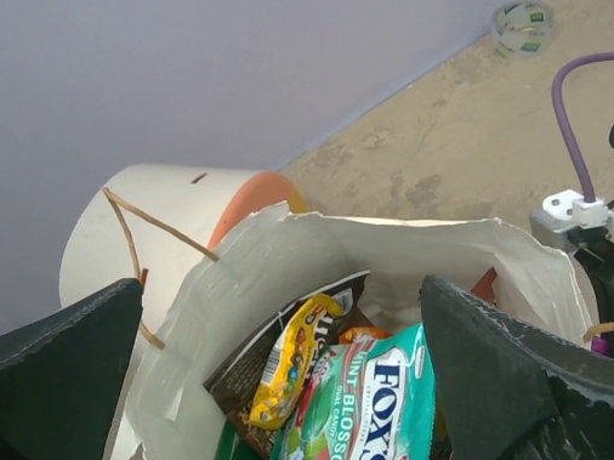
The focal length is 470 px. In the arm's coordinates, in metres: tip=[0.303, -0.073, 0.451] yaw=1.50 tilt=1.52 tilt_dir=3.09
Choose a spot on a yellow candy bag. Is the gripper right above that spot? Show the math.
Yellow candy bag: at (295, 361)
Where the gripper would land: (382, 443)
Offset right in the image ≈ -0.066 m
Offset up in the image ≈ 0.069 m
Image right, in the arm's axes = (cos(yaw), sin(yaw)) = (cos(1.50), sin(1.50)) = (0.071, 0.997)
Image up, in the arm's axes = (-sin(yaw), cos(yaw)) = (-0.997, 0.071)
Move = offset right × image right + offset up × image up = -0.066 × (0.071, 0.997) + 0.069 × (-0.997, 0.071) = (-0.073, -0.061) m
Goal = tip + move = (0.303, -0.073) + (-0.073, -0.061) = (0.230, -0.134) m
Length of the move = √((-0.073)² + (-0.061)²) = 0.095 m
Lined up (within 0.02 m)? 0.095 ≥ 0.02, so no
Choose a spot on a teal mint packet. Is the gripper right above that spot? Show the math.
Teal mint packet: at (367, 421)
Where the gripper would land: (382, 443)
Offset right in the image ≈ -0.010 m
Offset up in the image ≈ 0.016 m
Image right, in the arm's axes = (cos(yaw), sin(yaw)) = (cos(1.50), sin(1.50)) = (0.071, 0.997)
Image up, in the arm's axes = (-sin(yaw), cos(yaw)) = (-0.997, 0.071)
Move = offset right × image right + offset up × image up = -0.010 × (0.071, 0.997) + 0.016 × (-0.997, 0.071) = (-0.017, -0.009) m
Goal = tip + move = (0.303, -0.073) + (-0.017, -0.009) = (0.286, -0.082) m
Length of the move = √((-0.017)² + (-0.009)²) = 0.019 m
Lined up (within 0.02 m)? 0.019 < 0.02, so yes
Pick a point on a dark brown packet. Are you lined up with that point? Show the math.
Dark brown packet: at (249, 363)
Where the gripper would land: (382, 443)
Offset right in the image ≈ -0.100 m
Offset up in the image ≈ 0.066 m
Image right, in the arm's axes = (cos(yaw), sin(yaw)) = (cos(1.50), sin(1.50)) = (0.071, 0.997)
Image up, in the arm's axes = (-sin(yaw), cos(yaw)) = (-0.997, 0.071)
Move = offset right × image right + offset up × image up = -0.100 × (0.071, 0.997) + 0.066 × (-0.997, 0.071) = (-0.073, -0.095) m
Goal = tip + move = (0.303, -0.073) + (-0.073, -0.095) = (0.230, -0.168) m
Length of the move = √((-0.073)² + (-0.095)²) = 0.120 m
Lined up (within 0.02 m)? 0.120 ≥ 0.02, so no
